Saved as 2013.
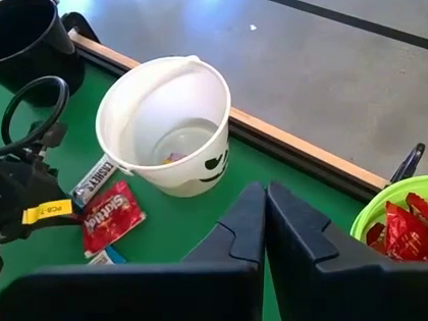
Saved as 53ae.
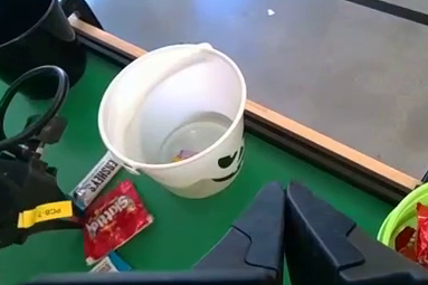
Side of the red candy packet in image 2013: left.
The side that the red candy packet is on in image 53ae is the left.
